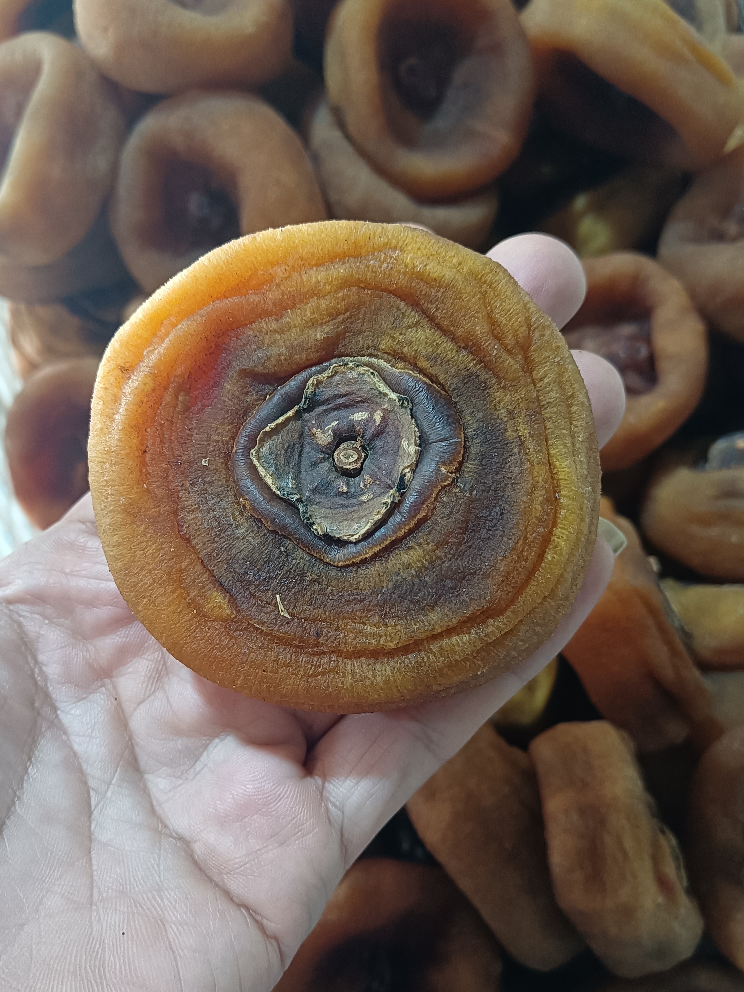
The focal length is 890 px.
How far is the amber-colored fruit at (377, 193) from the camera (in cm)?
32.2
